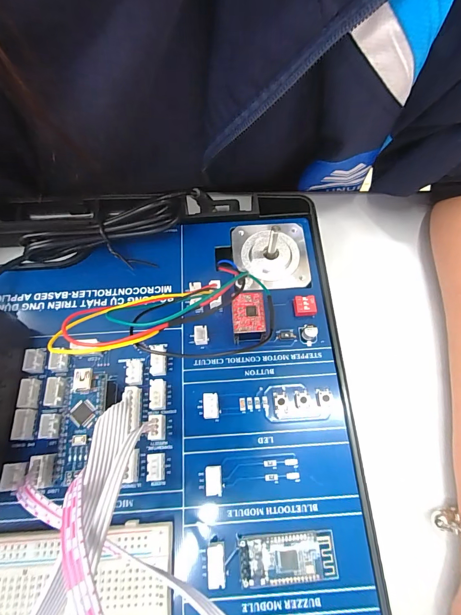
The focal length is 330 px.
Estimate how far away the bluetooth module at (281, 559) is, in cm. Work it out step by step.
Edge pixels: (239, 562), (335, 555)
Physical span ≈ 3.8 cm
Span in pixels = √((335 - 239)² + (562 - 555)²) = 96 px
Depth = focal length × physical span / span in pixels = 330 × 3.8 / 96 = 13.1 cm
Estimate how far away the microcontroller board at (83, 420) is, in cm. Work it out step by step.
Edge pixels: (84, 368), (66, 488)
Physical span ≈ 5.3 cm
Span in pixels = √((84 - 66)² + (488 - 368)²) = 121 px
Depth = focal length × physical span / span in pixels = 330 × 5.3 / 121 = 14.5 cm
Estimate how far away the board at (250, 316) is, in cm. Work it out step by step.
Edge pixels: (248, 291), (248, 333)
Physical span ≈ 2.1 cm
Span in pixels = 333 - 291 = 42 px
Depth = focal length × physical span / span in pixels = 330 × 2.1 / 42 = 16.5 cm
